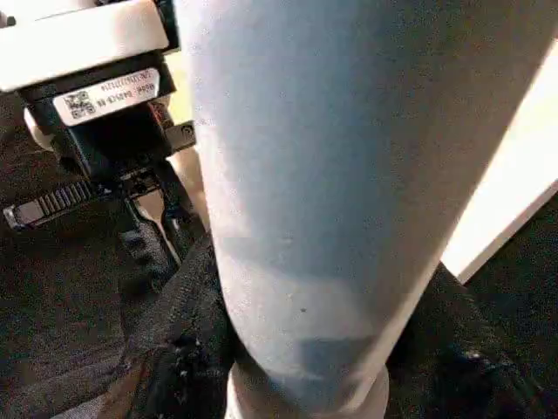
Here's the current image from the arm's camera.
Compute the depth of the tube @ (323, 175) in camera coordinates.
4.5 centimeters
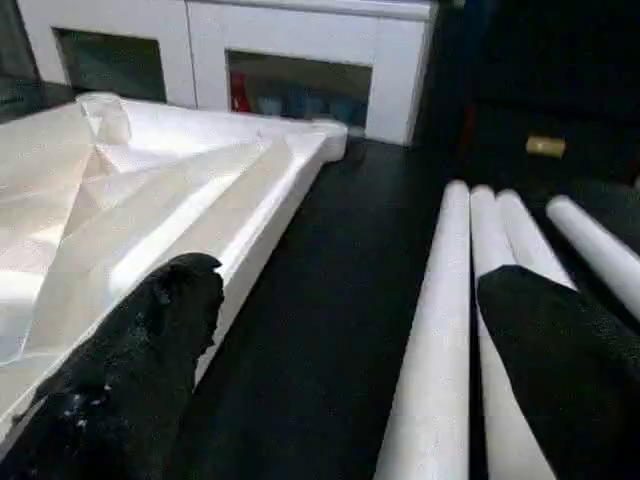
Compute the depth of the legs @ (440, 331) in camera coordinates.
20.0 centimeters
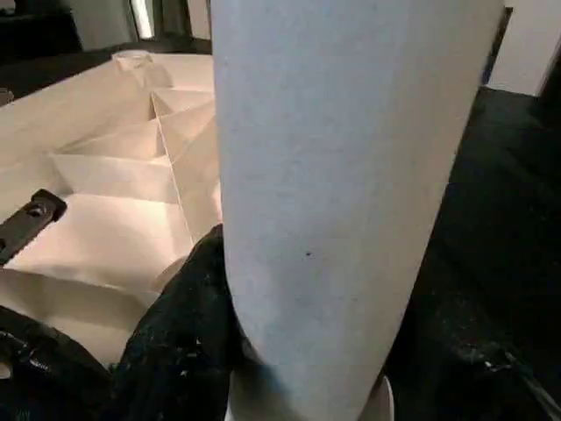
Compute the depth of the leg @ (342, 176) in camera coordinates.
4.8 centimeters
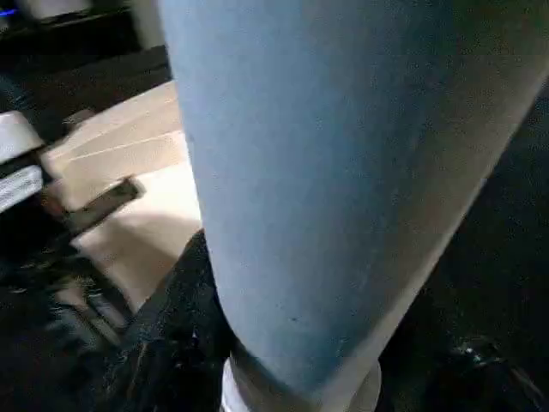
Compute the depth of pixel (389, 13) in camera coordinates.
3.2 centimeters
